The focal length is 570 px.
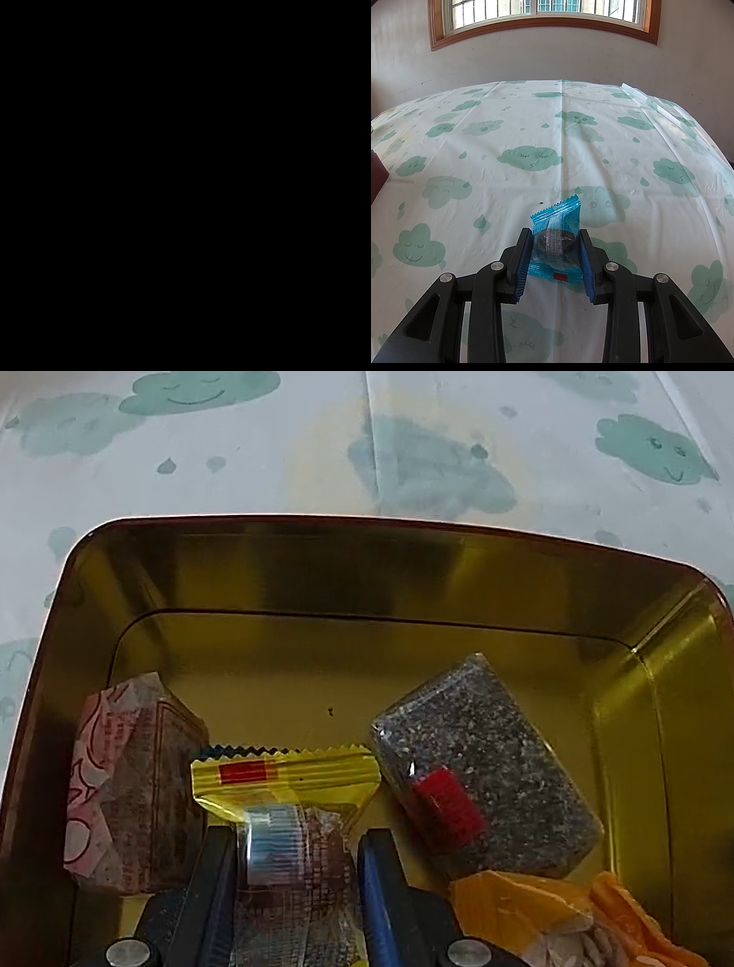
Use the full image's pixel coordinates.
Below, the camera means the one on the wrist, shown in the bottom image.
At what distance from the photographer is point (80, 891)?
0.132 meters

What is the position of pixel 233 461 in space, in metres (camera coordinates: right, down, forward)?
(-0.049, -0.080, 0.205)

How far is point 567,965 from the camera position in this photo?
104 millimetres

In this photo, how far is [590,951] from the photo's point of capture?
0.340 ft

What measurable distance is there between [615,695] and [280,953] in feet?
0.437

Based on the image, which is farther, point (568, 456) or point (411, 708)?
point (568, 456)

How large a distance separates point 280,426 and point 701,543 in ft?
0.601

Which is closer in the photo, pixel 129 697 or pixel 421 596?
pixel 129 697

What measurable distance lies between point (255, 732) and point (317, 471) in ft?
0.339

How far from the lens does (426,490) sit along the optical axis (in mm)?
206

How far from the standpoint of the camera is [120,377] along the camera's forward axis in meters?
0.226

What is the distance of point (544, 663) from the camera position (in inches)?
7.05

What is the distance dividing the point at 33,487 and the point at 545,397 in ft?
0.750

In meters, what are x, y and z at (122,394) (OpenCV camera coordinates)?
(-0.106, -0.126, 0.221)

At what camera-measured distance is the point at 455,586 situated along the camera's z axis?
158 mm

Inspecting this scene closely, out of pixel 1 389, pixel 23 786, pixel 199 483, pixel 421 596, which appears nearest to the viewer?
pixel 23 786

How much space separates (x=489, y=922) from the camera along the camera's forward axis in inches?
4.33

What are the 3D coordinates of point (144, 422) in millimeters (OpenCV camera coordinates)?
(-90, -105, 213)

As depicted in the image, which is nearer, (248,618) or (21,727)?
(21,727)

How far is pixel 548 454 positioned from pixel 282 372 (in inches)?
4.76

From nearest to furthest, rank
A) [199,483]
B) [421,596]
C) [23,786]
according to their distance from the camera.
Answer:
[23,786]
[421,596]
[199,483]

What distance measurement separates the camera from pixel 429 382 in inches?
9.28

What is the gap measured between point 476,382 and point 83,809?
23.6 cm
